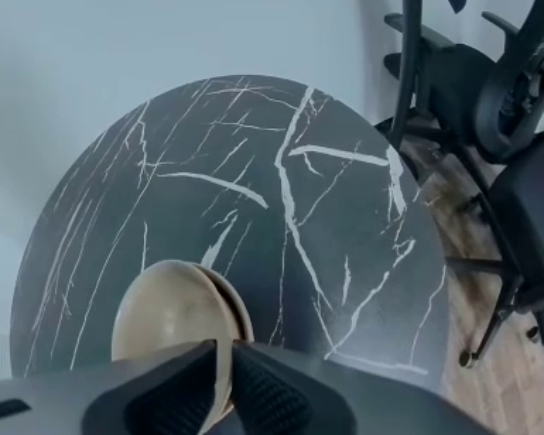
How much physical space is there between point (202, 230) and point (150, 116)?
33.7 centimetres

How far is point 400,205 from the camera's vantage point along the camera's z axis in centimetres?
18.5

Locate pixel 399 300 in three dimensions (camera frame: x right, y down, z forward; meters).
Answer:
(0.100, 0.061, 0.152)

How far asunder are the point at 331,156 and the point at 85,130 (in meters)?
0.605

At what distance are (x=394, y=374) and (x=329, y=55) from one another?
0.880 metres

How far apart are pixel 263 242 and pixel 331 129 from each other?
0.153 m

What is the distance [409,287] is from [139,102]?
64.7 cm

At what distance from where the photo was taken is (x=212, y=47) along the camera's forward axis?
0.489 m

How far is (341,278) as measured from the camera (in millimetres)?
170

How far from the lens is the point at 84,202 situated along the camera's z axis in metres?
0.319

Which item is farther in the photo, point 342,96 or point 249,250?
point 342,96

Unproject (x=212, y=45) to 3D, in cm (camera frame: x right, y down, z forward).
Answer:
(-13.7, -47.3, 48.7)

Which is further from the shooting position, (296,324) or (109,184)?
(109,184)

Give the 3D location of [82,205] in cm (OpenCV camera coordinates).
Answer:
(-36.6, -3.2, 31.6)

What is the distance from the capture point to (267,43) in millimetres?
556

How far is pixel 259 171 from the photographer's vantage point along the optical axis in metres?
0.239

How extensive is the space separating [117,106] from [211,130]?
0.369 m

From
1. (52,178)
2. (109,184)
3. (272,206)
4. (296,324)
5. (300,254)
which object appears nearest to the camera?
(296,324)

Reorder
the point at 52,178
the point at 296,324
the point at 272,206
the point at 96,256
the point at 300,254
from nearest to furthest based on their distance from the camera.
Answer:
the point at 296,324 → the point at 300,254 → the point at 272,206 → the point at 96,256 → the point at 52,178

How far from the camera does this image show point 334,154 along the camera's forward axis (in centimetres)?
22.6

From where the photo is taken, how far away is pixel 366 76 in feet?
2.661

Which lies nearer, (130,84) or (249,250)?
(249,250)

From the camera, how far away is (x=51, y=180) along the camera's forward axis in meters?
0.412
